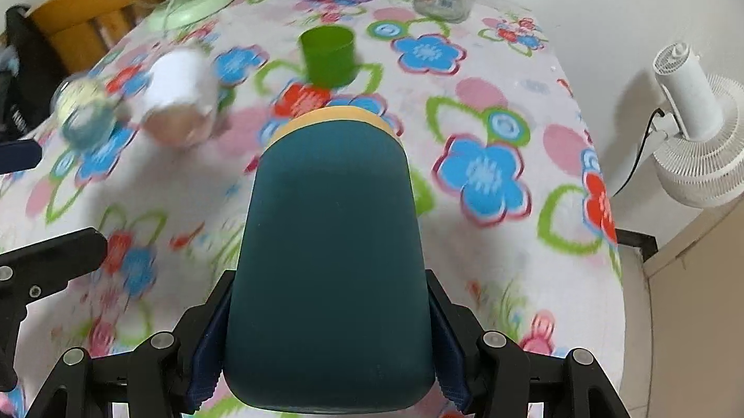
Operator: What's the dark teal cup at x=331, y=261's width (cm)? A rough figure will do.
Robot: About 6 cm, judging by the image.
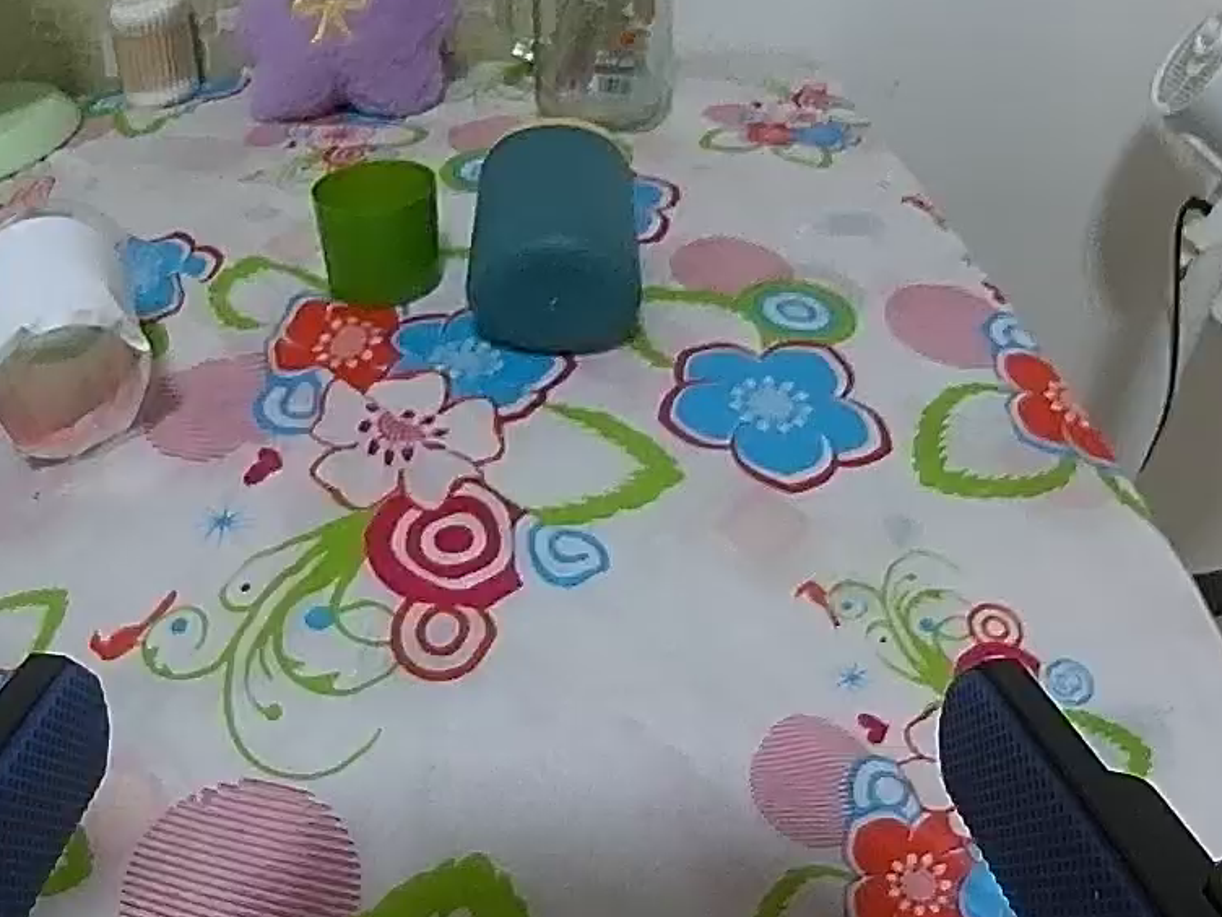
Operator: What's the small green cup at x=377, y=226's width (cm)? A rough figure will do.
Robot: About 5 cm, judging by the image.
